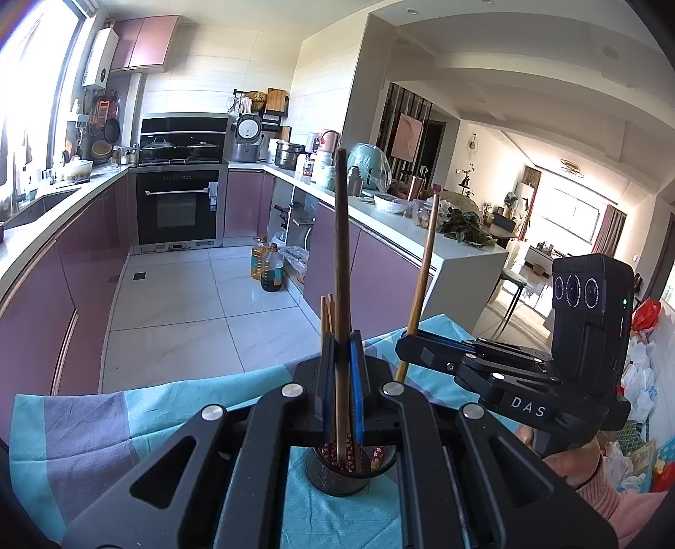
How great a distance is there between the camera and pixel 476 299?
42.40 inches

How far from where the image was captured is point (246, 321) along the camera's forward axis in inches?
58.21

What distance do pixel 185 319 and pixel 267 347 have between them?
1.778 feet

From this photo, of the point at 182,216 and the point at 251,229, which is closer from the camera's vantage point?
the point at 182,216

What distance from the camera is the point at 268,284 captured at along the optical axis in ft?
5.999

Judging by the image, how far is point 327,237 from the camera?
138.8 centimetres

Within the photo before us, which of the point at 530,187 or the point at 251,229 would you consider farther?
the point at 530,187

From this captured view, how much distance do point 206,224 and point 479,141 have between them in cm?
461.6

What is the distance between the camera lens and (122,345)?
0.995 m

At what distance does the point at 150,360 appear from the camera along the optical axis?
1.002m

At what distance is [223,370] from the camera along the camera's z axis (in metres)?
1.114

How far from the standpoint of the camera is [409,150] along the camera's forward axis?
3352mm

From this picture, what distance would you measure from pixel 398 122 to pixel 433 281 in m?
3.061

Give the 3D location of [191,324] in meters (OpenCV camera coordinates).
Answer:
(-0.858, 0.305, 1.319)

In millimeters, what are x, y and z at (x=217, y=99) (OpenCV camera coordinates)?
(-1211, -1719, 1955)

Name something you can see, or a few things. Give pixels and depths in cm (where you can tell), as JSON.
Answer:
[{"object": "dark brown chopstick", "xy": [341, 237], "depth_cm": 11.7}, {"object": "black mesh holder", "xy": [342, 473]}, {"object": "oven", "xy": [177, 207], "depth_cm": 187.5}]

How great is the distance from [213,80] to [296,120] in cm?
100.0

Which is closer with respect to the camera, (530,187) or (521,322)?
(521,322)
